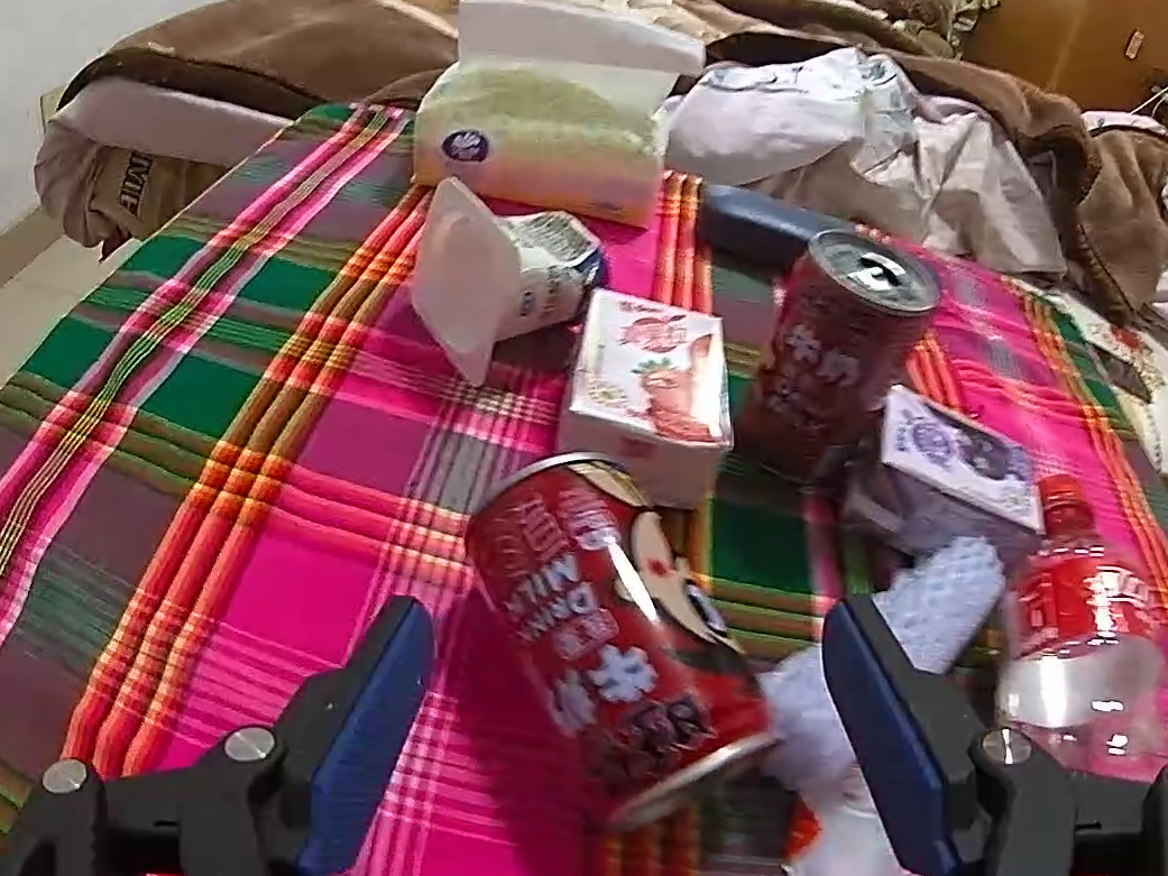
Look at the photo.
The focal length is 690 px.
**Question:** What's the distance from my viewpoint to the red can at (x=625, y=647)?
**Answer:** 5.5 inches

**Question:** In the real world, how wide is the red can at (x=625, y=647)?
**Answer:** 1.7 inches

